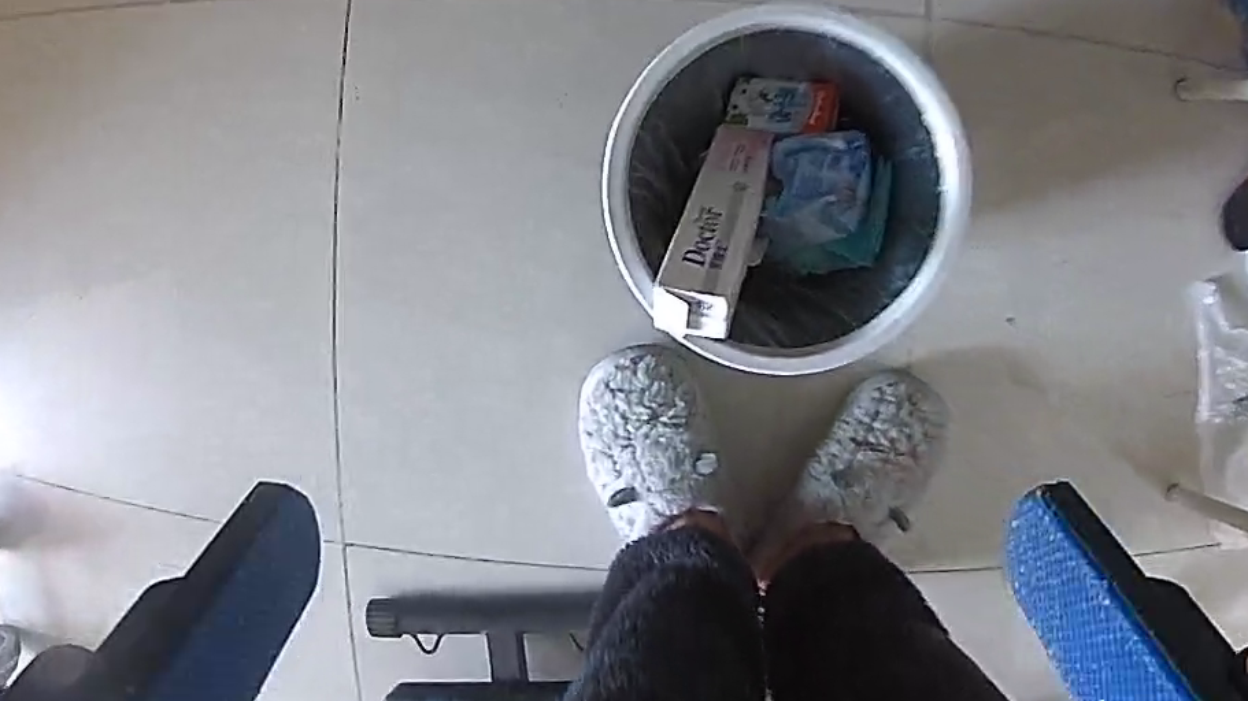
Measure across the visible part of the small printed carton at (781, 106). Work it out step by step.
True size ≈ 9.0 cm
Edges: (728, 103), (837, 111)
Apparent size = √((837 - 728)² + (111 - 103)²) = 109 px
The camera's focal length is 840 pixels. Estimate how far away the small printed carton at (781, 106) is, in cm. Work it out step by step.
Distance = focal length · true size / apparent size = 840 · 9.0 / 109 = 69.4 cm
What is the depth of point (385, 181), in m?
0.822
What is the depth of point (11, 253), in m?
0.820
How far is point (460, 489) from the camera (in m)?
0.844
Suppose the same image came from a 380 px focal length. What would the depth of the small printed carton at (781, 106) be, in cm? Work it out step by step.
Distance = focal length · true size / apparent size = 380 · 9.0 / 109 = 31.4 cm
